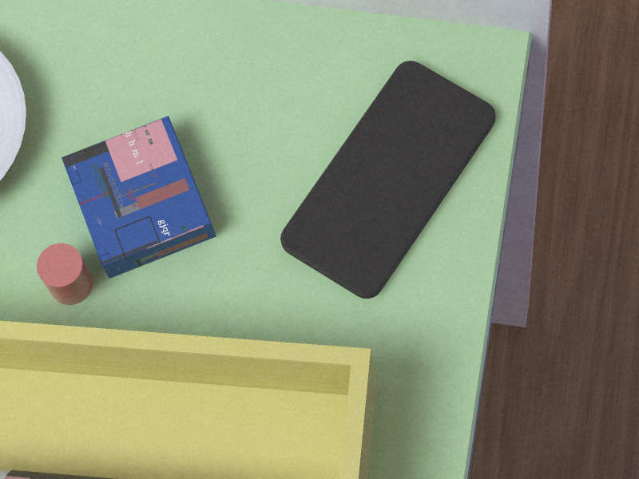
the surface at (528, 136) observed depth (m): 1.5
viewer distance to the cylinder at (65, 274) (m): 1.3
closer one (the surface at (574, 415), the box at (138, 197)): box at (138, 197)
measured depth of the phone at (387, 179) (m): 1.3
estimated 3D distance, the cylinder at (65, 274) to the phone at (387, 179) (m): 0.2
